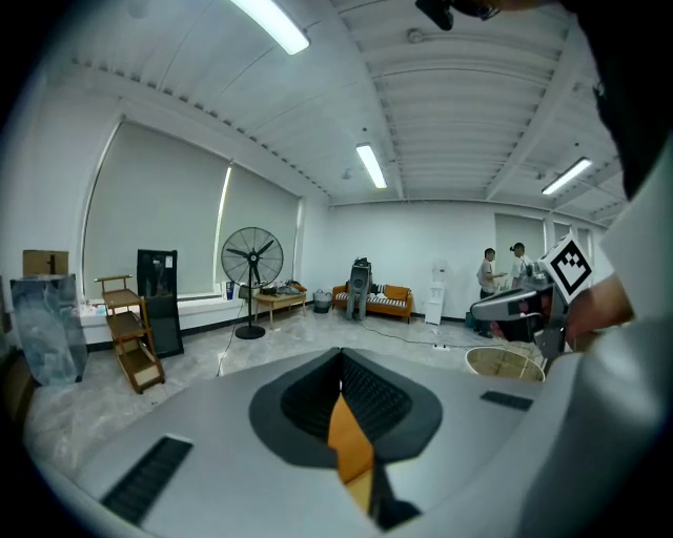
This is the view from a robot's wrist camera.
distance camera point [414, 254]
Answer:
3.43m.
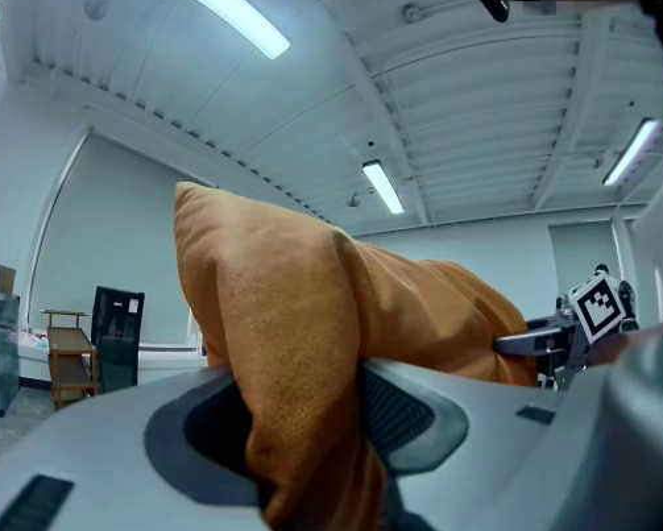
distance camera point [178, 326]
Answer:
1.89m.
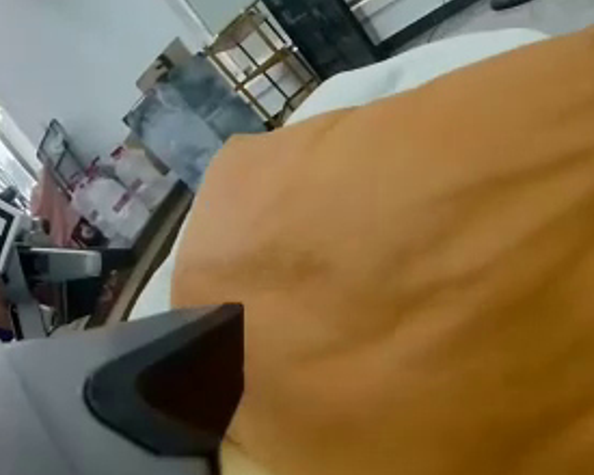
distance camera point [394, 24]
Answer:
1.83m.
